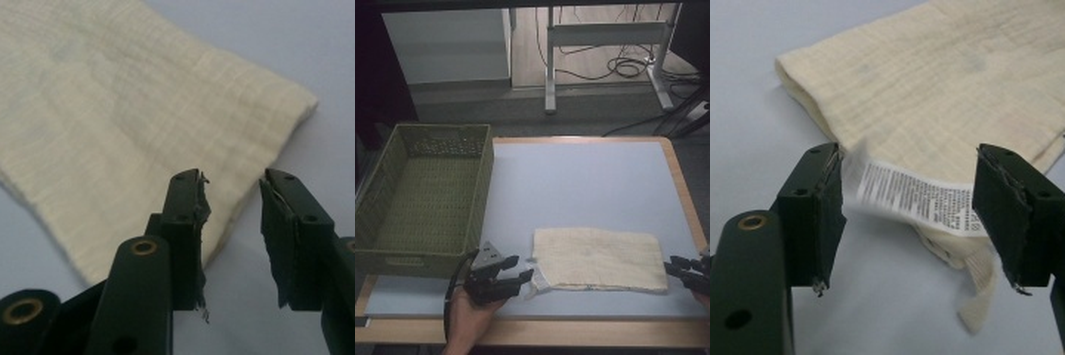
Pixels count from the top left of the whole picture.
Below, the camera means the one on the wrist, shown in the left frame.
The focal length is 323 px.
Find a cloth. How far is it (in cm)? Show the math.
Location: (84, 126)
Edges: (15, 196), (184, 32)
Span in the image = sqrt((184 - 15)^2 + (196 - 32)^2) = 235 px
Physical span: about 14.3 cm
Depth = focal length * physical span / span in the image = 323 * 14.3 / 235 = 19.7 cm
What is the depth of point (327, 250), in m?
0.072
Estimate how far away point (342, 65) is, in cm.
18.9
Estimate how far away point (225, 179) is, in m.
0.148
